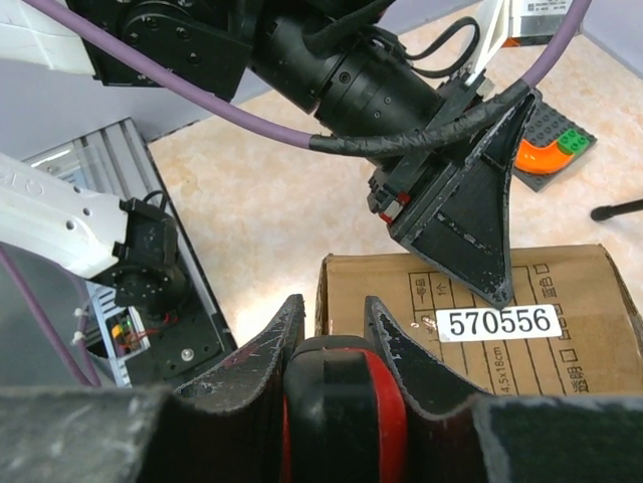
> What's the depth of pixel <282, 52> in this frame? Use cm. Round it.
About 23 cm from the camera.
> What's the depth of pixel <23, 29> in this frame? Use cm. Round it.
About 20 cm from the camera.
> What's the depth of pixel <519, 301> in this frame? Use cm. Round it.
About 25 cm from the camera.
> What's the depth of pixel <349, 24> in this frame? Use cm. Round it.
About 21 cm from the camera.
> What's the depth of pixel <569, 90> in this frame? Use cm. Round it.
About 63 cm from the camera.
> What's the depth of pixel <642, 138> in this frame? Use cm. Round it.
About 58 cm from the camera.
